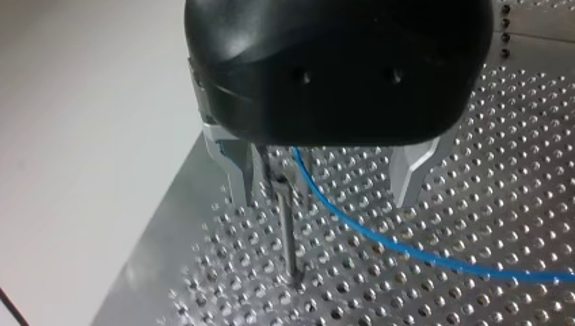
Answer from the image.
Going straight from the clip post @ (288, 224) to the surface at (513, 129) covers 27 centimetres.
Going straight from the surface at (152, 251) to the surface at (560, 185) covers 35 centimetres.
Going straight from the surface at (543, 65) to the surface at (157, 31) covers 46 centimetres.
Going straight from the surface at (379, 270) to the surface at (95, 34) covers 46 centimetres.
